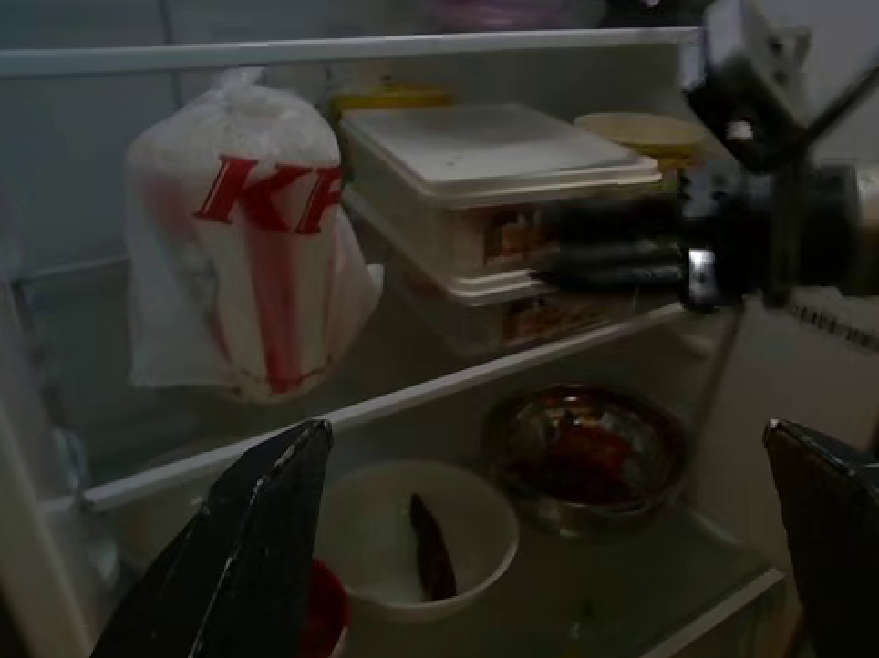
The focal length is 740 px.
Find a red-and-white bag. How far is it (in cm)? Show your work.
Location: (248, 237)
Opposite edges: (127, 240), (353, 232)
Apparent size = sqrt((353 - 127)^2 + (240 - 232)^2) = 226 px
Actual size: about 10.7 cm
Distance = focal length * actual size / apparent size = 740 * 10.7 / 226 = 35.0 cm
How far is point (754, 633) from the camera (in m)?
0.671
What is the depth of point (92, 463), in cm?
35.4
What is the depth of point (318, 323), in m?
0.387
